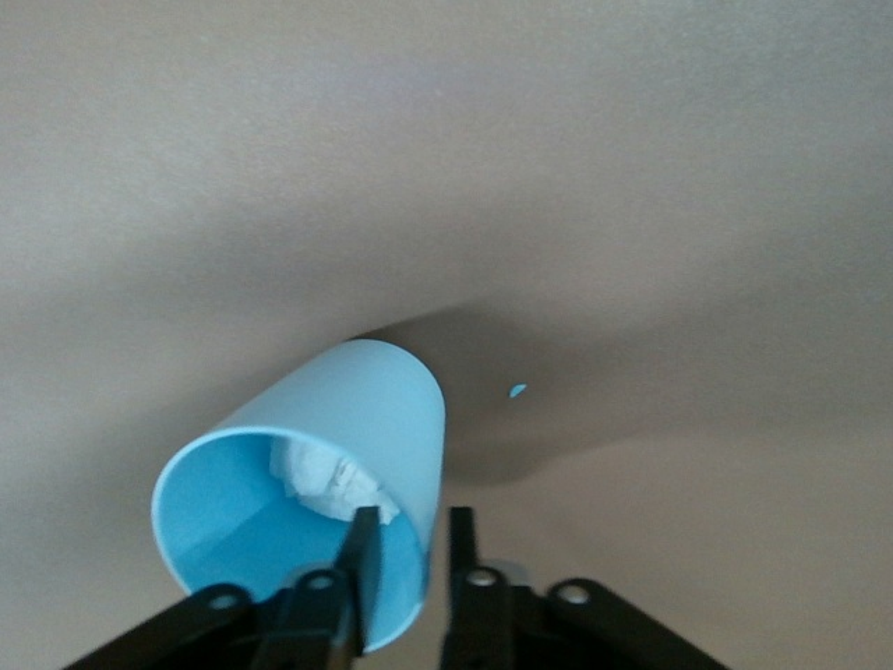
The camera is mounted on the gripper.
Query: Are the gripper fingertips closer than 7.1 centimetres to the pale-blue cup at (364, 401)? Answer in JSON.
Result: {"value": true}
